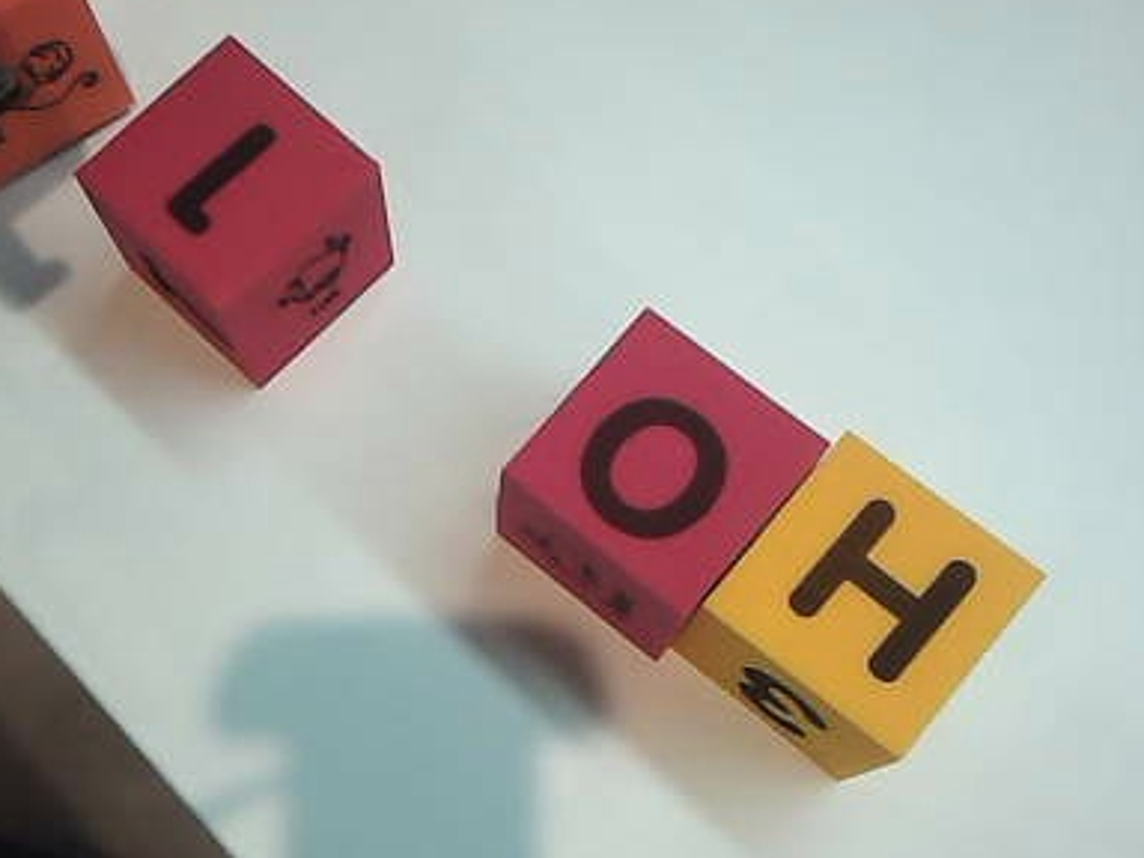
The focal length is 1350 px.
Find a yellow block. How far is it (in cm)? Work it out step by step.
Pixel: (871, 591)
Endpoints: (769, 722), (943, 502)
Span in pixels = √((943 - 769)² + (722 - 502)²) = 280 px
Real span ≈ 6.2 cm
Distance = focal length · real span / span in pixels = 1350 · 6.2 / 280 = 29.9 cm
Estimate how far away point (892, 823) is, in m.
0.315
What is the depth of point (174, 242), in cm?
30.6
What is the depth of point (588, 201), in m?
0.362
